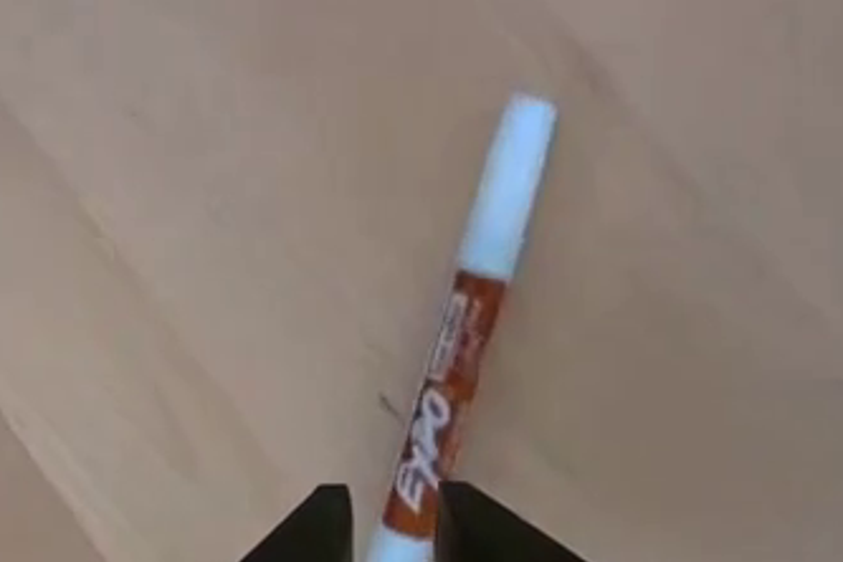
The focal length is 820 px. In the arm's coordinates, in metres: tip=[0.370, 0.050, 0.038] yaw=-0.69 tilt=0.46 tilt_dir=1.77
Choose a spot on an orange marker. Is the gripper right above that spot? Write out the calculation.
Orange marker: pixel (441, 431)
Going straight down, the gripper lands at: (458, 472)
Error right in the picture ≈ -0.002 m
Error up in the picture ≈ 0.007 m
Picture right, in the arm's axes = (cos(yaw), sin(yaw)) = (cos(-0.69), sin(-0.69)) = (0.771, -0.637)
Picture up, in the arm's axes = (-sin(yaw), cos(yaw)) = (0.637, 0.771)
Move = error right × picture right + error up × picture up = -0.002 × (0.771, -0.637) + 0.007 × (0.637, 0.771) = (0.003, 0.007) m
New position = tip + move = (0.370, 0.050) + (0.003, 0.007) = (0.373, 0.057) m
Length of the move = √(0.003² + 0.007²) = 0.008 m
Lined up (within 0.02 m)? 0.008 < 0.02, so yes
